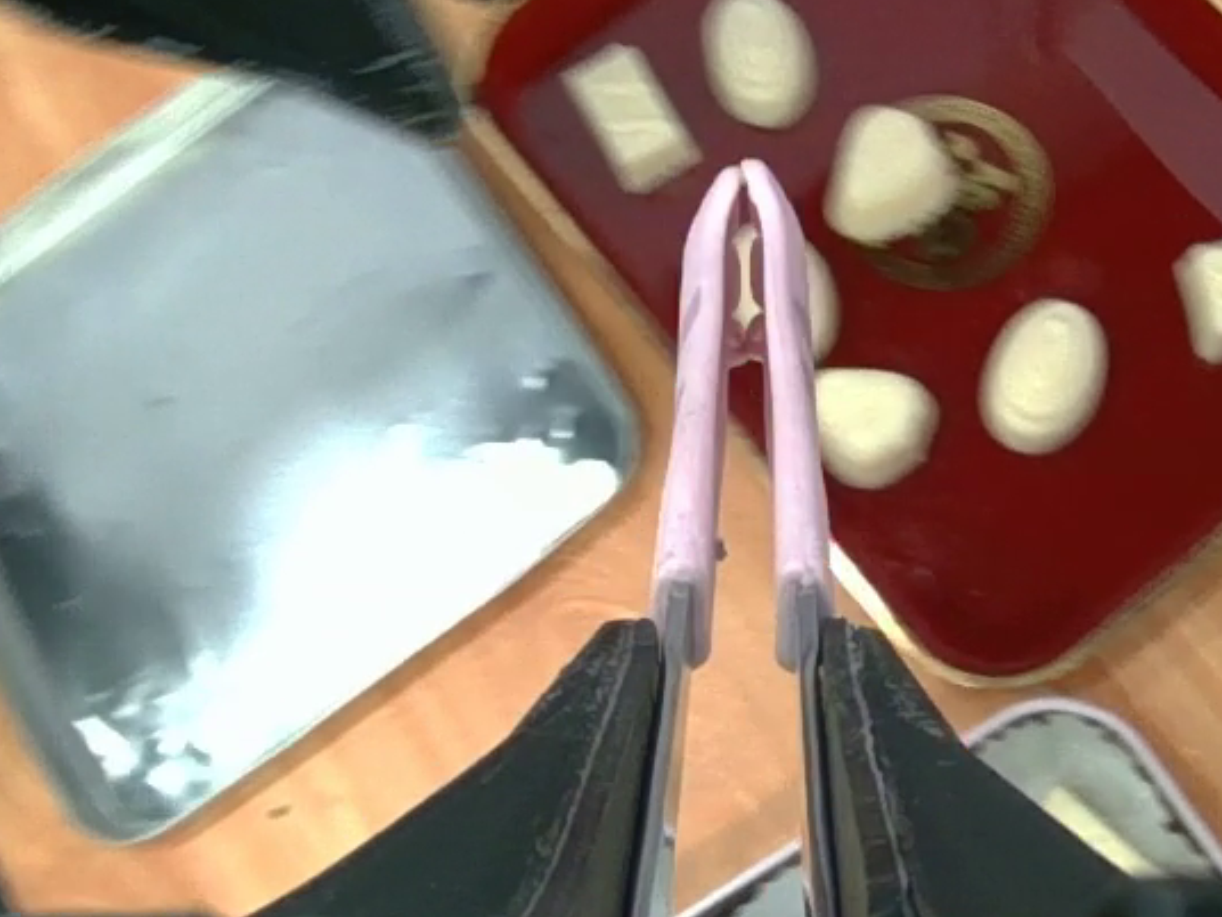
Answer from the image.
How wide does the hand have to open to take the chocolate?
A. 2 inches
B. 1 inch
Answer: B
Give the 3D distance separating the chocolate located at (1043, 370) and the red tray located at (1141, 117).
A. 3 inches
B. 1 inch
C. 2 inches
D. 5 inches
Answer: A
